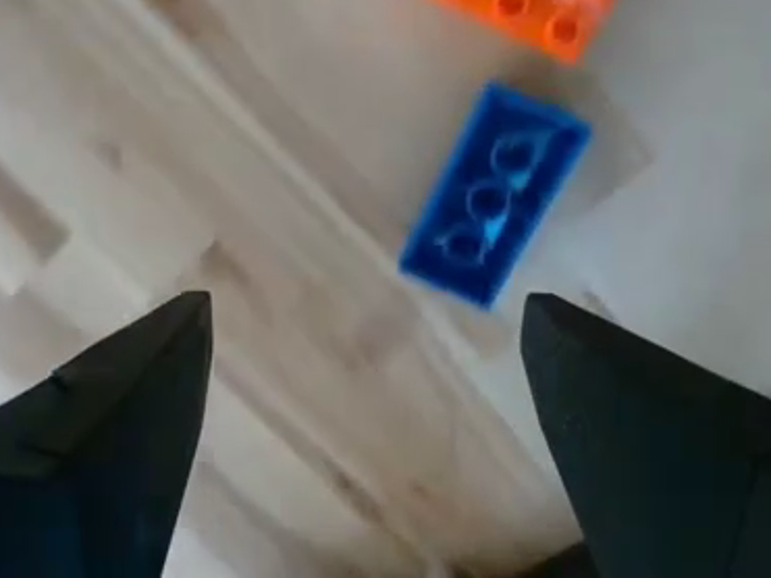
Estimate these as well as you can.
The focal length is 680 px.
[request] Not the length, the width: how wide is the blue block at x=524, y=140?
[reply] 3.1 cm
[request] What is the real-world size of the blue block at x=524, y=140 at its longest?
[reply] 6.3 cm
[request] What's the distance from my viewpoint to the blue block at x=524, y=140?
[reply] 19.6 cm
